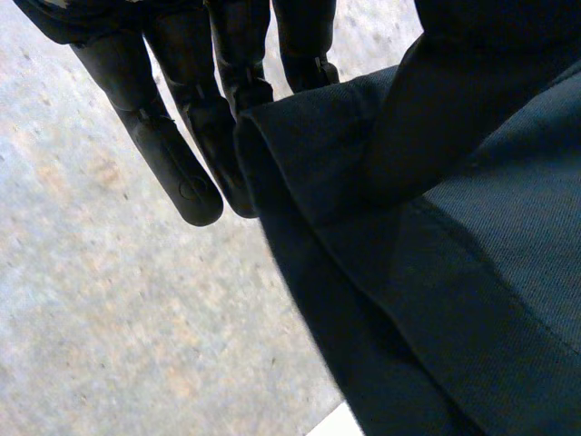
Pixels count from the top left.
Tell me the distance from the camera to the spot at (x=403, y=45). (Unit: centimeters) Digits only. 57.4
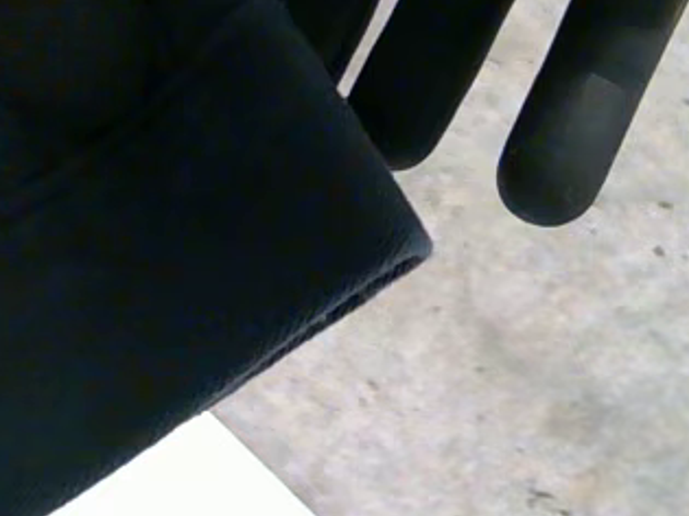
Tell me the distance from the camera to the spot at (x=477, y=370). (Unit: centimeters) Digits only. 54.1
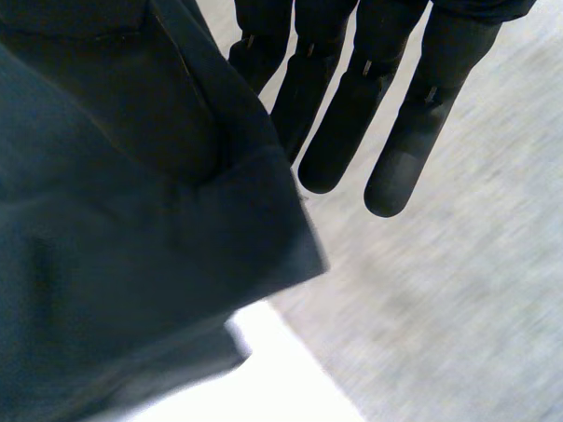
Tell me the distance from the camera to the spot at (x=443, y=164). (Unit: centimeters) Digits only. 52.0
